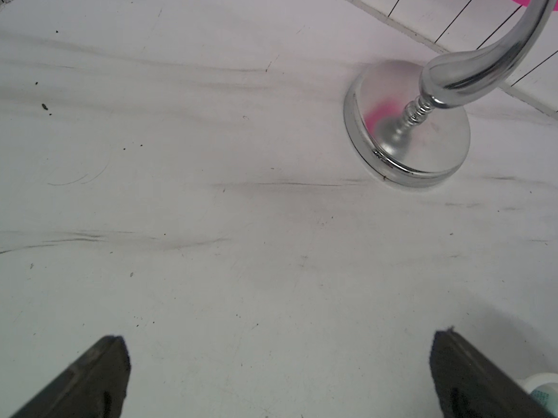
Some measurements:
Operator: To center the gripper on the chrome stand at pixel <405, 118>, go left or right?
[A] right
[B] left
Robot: [A] right
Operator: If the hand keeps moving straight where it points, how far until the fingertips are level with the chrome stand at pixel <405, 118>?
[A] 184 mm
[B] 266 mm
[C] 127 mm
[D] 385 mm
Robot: [B] 266 mm
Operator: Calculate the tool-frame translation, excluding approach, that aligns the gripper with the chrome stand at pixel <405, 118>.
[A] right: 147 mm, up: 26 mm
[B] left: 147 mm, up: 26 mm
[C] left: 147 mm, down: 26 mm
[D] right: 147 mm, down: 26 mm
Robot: [D] right: 147 mm, down: 26 mm
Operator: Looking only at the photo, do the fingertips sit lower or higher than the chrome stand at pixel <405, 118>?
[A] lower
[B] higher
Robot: [A] lower
